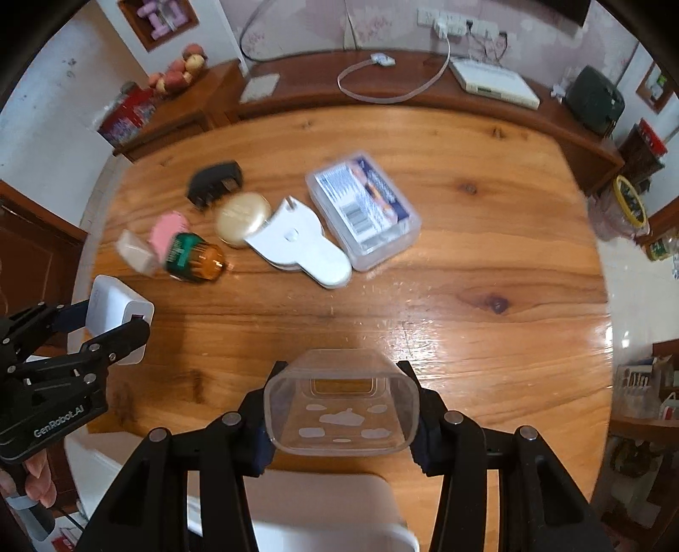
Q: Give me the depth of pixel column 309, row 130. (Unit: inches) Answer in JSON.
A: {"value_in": 9.5}
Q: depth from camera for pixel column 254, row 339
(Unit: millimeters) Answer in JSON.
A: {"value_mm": 197}
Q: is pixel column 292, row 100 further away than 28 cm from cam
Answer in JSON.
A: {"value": true}
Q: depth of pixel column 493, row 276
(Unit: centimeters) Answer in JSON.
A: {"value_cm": 19.1}
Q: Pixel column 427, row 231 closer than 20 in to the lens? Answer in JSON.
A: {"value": true}
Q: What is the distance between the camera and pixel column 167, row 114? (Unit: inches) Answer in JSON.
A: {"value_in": 22.2}
